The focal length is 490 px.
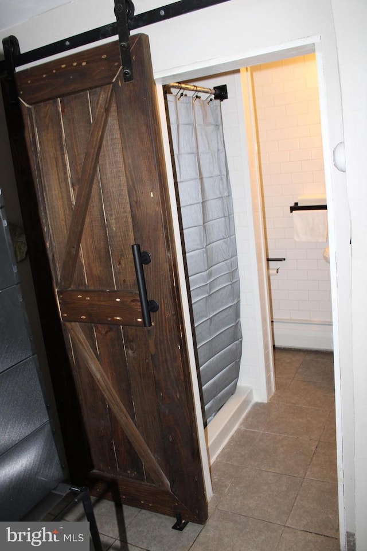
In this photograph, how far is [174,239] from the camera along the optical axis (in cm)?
217

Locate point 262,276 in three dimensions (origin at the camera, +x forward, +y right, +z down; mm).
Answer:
(3434, 562, 10)

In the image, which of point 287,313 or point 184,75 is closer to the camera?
point 184,75

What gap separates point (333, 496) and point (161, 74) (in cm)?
218

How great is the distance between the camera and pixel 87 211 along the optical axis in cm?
225

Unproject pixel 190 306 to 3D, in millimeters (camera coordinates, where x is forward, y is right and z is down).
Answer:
(2822, 38, 178)

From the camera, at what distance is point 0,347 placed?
162cm

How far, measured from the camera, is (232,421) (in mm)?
3160

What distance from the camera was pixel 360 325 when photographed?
1782mm

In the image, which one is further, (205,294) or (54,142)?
(205,294)

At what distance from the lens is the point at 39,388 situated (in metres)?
1.78

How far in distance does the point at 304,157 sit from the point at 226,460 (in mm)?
2456

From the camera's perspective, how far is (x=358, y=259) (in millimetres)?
1746

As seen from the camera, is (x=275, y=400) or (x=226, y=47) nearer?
(x=226, y=47)

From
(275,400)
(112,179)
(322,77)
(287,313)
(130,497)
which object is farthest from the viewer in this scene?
(287,313)

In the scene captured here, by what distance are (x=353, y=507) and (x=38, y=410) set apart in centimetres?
139

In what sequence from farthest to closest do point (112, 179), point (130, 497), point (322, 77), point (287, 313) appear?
1. point (287, 313)
2. point (130, 497)
3. point (112, 179)
4. point (322, 77)

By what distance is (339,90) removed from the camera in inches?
68.7

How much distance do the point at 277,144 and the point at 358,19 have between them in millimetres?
2545

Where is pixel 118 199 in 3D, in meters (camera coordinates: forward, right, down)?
(2.15, -0.29, -0.34)

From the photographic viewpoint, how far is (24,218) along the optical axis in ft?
8.07

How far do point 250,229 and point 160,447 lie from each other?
1572 mm

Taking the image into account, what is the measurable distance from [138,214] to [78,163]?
385 mm
